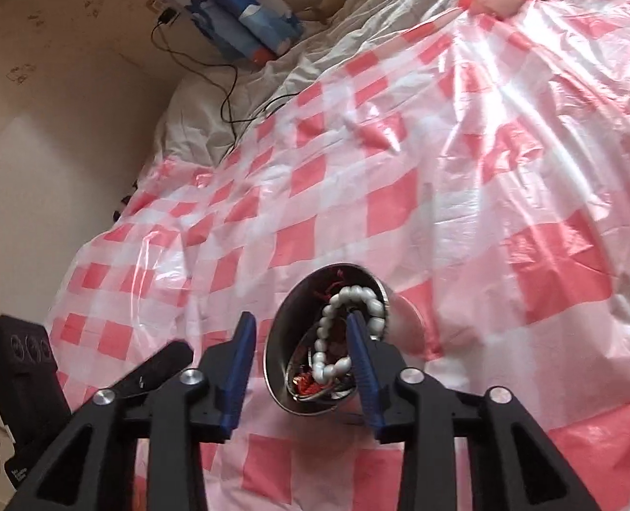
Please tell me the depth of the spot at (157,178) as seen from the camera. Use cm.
60.4 cm
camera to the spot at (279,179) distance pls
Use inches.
16.4 in
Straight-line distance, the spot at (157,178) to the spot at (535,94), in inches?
27.6 in
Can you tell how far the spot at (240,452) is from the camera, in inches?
8.6 in
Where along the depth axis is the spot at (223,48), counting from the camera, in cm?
74.0 cm
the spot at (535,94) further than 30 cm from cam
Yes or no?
No
